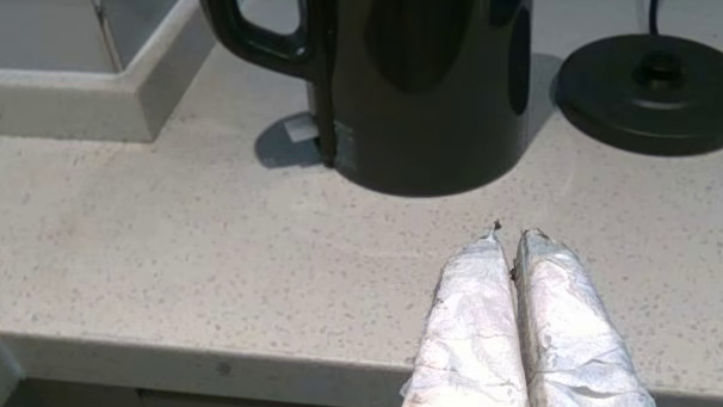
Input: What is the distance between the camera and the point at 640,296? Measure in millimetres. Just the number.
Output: 405
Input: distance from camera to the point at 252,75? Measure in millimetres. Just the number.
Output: 629
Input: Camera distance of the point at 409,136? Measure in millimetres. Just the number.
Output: 460
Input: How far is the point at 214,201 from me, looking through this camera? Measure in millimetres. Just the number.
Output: 515
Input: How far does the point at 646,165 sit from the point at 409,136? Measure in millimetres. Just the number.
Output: 162
